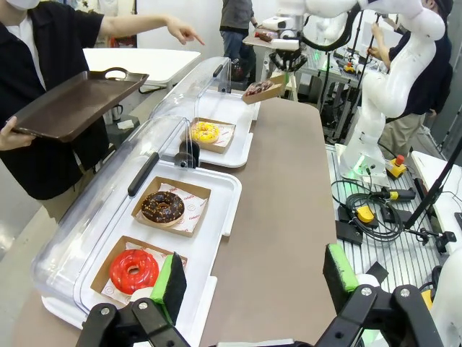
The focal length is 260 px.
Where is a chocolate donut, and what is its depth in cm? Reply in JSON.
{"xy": [162, 207], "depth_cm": 54.1}
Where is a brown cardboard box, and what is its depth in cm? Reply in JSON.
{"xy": [102, 278], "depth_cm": 41.3}
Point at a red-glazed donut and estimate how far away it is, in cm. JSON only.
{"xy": [128, 280], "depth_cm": 40.6}
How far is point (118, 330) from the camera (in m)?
0.090
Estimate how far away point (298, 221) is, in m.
0.598
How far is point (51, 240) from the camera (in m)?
0.306
